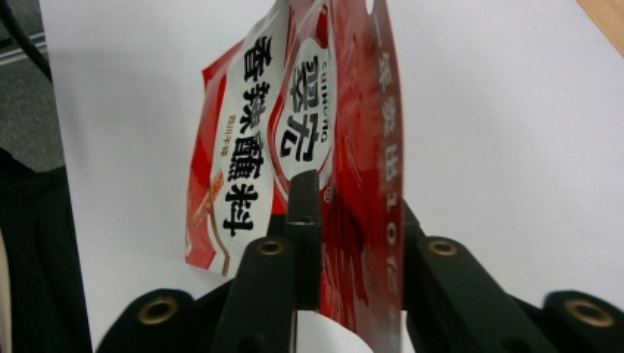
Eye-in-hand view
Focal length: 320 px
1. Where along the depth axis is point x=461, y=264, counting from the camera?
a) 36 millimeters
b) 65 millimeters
b
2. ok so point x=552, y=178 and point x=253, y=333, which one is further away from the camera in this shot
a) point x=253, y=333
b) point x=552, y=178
b
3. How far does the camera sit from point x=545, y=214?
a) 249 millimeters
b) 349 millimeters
a
